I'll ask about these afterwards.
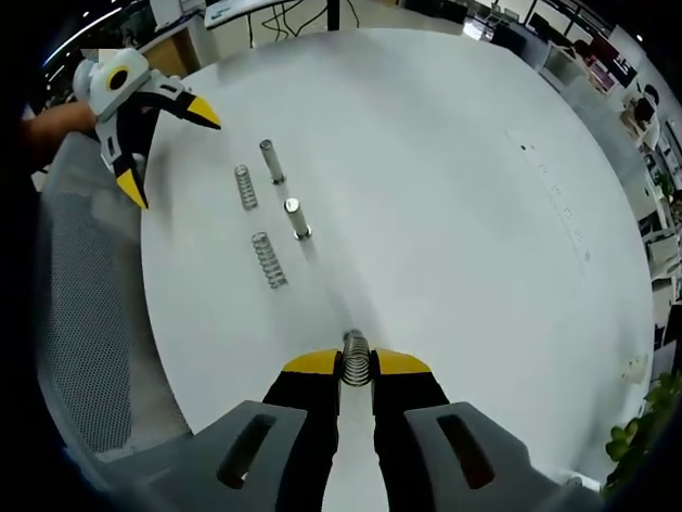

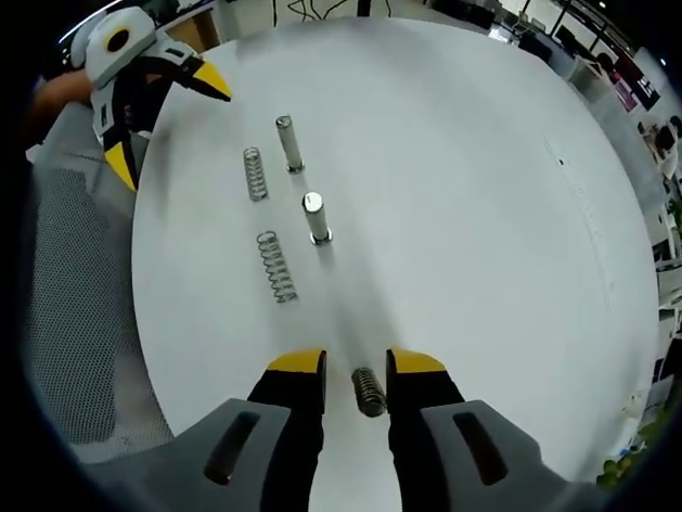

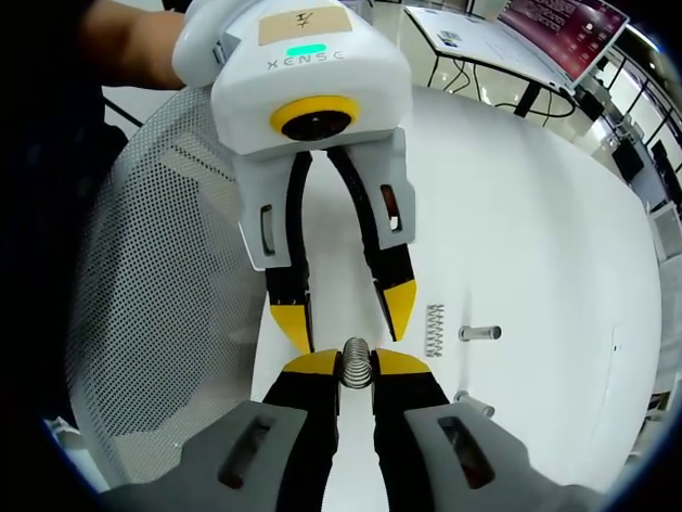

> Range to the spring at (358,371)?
Approximately 0.104 m
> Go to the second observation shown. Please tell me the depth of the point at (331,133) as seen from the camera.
Approximately 0.199 m
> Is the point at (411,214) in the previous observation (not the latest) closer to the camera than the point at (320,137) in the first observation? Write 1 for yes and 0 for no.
1
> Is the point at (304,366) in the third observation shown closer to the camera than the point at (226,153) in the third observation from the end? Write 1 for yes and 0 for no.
1
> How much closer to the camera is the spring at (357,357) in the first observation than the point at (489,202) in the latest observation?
0.132 m
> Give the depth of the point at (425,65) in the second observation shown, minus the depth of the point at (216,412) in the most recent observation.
0.045 m
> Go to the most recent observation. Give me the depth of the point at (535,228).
Approximately 0.232 m
